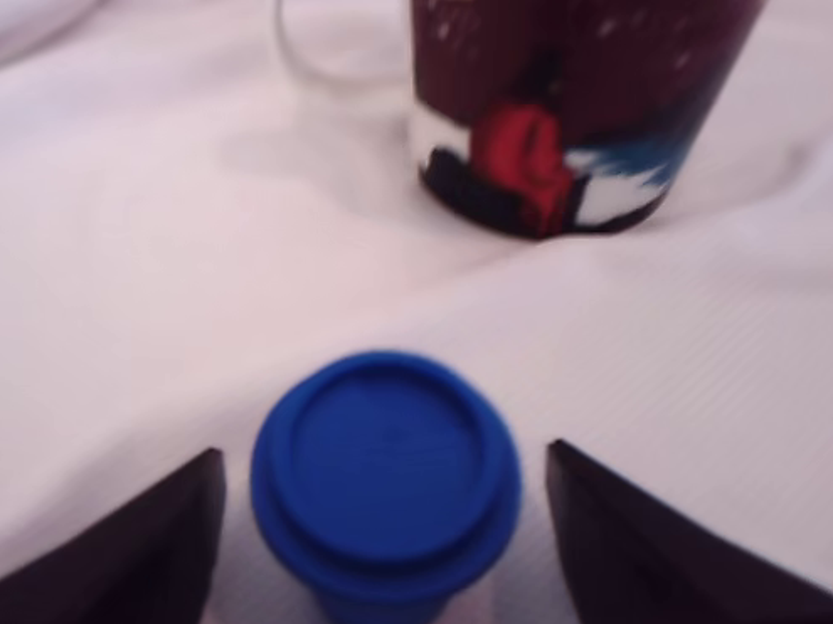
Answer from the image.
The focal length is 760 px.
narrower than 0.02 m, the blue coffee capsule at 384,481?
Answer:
no
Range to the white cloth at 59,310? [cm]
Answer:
About 17 cm from the camera.
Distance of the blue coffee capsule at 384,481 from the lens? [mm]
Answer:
The blue coffee capsule at 384,481 sits about 101 mm away.
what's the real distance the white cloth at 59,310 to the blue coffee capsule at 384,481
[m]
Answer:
approx 0.10 m
